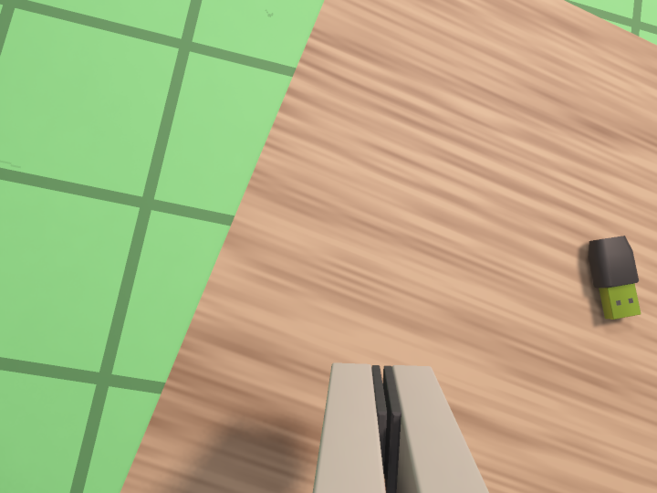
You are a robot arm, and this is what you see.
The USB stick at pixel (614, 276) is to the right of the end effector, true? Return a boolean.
True
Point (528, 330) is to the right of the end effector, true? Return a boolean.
True
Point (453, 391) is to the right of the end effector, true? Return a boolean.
True
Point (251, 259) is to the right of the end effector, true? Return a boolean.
False
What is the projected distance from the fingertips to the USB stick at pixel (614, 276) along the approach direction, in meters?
Approximately 0.062 meters.
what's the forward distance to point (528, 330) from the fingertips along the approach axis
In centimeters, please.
Approximately 5.9 centimeters.
